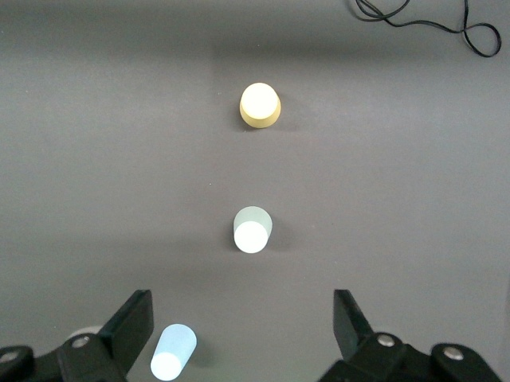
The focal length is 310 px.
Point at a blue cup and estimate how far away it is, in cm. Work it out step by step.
Position in the image: (173, 353)
Edge pixels: (157, 344), (188, 360)
Apparent size = sqrt((188 - 157)^2 + (360 - 344)^2) = 35 px
True size: about 6.7 cm
Depth = focal length * true size / apparent size = 310 * 6.7 / 35 = 59.3 cm
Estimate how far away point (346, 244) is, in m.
0.60
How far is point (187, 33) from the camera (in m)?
0.55
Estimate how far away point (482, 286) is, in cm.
61.0
